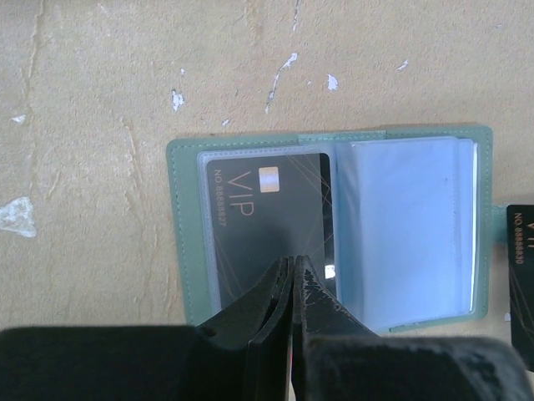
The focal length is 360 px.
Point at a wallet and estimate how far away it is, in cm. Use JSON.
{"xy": [365, 200], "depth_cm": 16.7}
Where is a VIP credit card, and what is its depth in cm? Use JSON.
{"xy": [269, 190], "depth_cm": 15.9}
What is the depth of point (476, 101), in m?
0.18
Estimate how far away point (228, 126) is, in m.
0.16
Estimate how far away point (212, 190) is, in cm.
15.5
